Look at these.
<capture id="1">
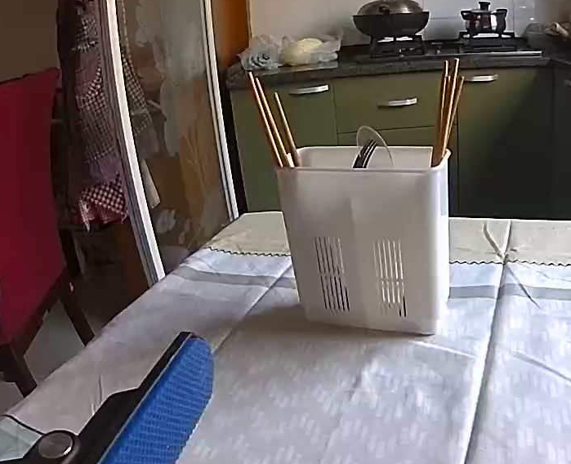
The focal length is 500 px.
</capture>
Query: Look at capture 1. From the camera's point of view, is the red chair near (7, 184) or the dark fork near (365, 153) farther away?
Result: The red chair.
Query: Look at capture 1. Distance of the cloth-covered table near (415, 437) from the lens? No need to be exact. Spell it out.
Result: Thirty-three centimetres.
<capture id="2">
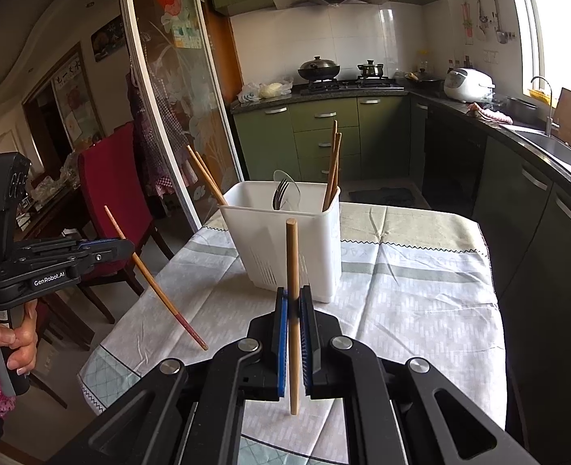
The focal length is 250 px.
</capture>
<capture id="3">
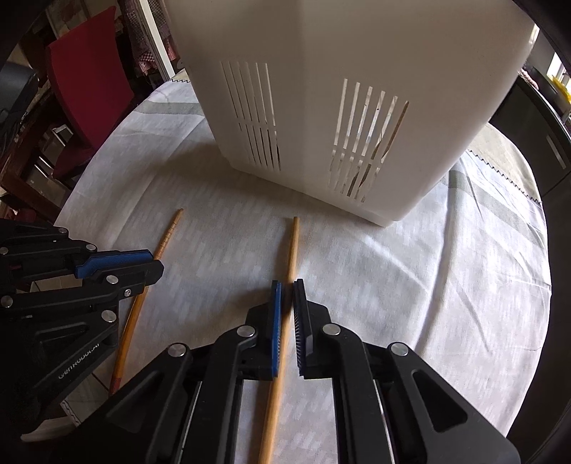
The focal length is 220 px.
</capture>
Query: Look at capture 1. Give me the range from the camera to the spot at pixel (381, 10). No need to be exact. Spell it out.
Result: One hundred eighty-five centimetres.
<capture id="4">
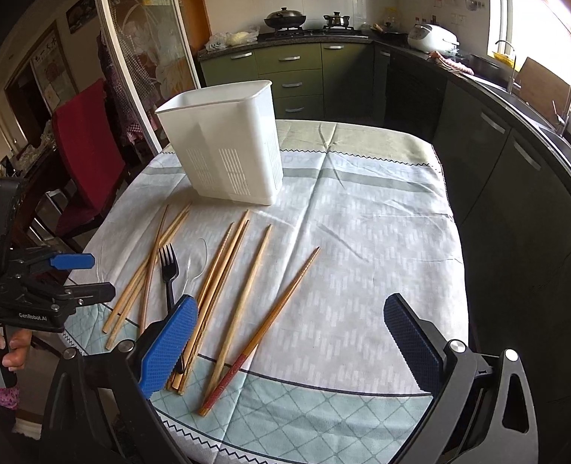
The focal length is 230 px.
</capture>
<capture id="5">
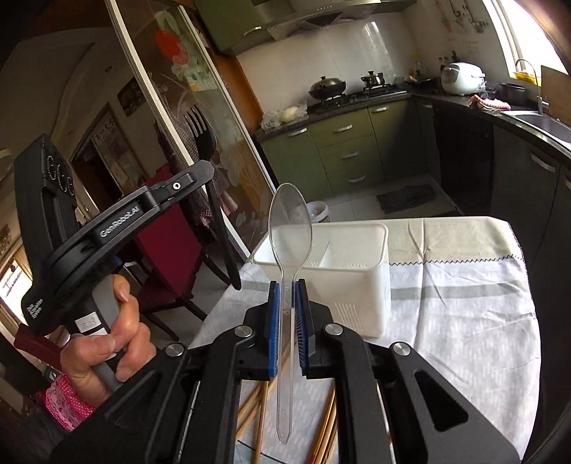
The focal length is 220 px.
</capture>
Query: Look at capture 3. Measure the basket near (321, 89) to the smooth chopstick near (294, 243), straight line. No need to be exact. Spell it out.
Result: Nine centimetres.
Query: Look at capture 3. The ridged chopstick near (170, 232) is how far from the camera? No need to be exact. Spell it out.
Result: Fifteen centimetres.
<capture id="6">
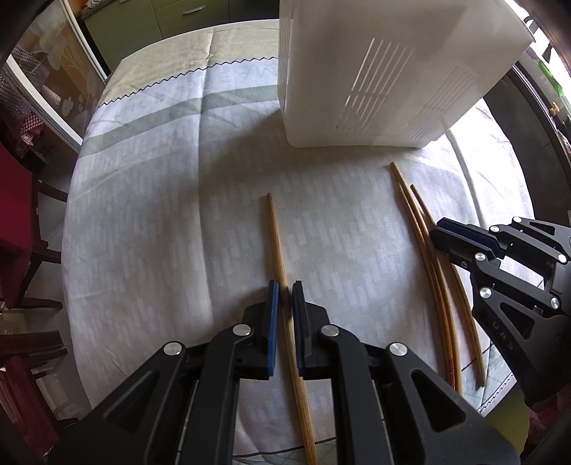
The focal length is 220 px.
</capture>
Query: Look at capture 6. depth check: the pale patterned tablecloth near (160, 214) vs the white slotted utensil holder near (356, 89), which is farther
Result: The pale patterned tablecloth.
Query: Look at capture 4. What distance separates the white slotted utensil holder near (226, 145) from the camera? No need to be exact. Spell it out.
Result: Twenty-four centimetres.
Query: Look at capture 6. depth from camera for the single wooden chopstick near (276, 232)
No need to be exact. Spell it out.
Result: Fourteen centimetres.
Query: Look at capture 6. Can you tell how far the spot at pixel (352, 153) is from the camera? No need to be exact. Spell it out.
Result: Fifteen centimetres.
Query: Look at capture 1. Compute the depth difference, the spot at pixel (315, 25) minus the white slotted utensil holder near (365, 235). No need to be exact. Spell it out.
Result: One hundred eighty-four centimetres.
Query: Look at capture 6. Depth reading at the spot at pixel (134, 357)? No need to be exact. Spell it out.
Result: Eleven centimetres.
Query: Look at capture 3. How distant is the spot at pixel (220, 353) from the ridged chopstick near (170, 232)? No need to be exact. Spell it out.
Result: Eleven centimetres.
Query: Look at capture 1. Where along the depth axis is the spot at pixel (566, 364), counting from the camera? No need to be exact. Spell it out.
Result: Thirty-five centimetres.
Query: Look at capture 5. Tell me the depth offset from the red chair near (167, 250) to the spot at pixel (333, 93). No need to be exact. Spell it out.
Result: Forty centimetres.
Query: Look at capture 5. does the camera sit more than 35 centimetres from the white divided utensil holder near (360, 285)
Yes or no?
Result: No.
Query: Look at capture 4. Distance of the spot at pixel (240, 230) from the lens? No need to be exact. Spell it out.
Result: Twenty-nine centimetres.
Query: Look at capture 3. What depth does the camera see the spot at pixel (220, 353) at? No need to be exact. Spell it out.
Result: Seven centimetres.
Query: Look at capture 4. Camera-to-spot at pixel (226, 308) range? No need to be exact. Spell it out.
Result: Twenty-four centimetres.
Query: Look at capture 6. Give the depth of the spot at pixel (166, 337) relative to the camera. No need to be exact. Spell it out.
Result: Twelve centimetres.
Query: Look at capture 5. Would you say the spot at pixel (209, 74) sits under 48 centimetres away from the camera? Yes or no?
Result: No.
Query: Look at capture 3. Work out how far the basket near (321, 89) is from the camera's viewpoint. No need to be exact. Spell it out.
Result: Seven centimetres.
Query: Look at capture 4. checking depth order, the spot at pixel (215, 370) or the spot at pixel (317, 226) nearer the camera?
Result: The spot at pixel (215, 370).
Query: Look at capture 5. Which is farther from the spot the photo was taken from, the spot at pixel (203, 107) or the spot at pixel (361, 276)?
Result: The spot at pixel (203, 107).
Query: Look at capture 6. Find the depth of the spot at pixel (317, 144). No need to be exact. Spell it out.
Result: Fifteen centimetres.
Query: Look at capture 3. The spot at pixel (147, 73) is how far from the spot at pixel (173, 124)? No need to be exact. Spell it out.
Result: One hundred fifteen centimetres.
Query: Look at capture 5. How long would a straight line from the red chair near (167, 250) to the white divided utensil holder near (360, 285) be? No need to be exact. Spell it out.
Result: One hundred five centimetres.
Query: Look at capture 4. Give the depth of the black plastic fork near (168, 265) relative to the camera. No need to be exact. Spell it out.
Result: Twenty-seven centimetres.
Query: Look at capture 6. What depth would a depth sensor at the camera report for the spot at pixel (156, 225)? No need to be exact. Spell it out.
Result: Thirteen centimetres.
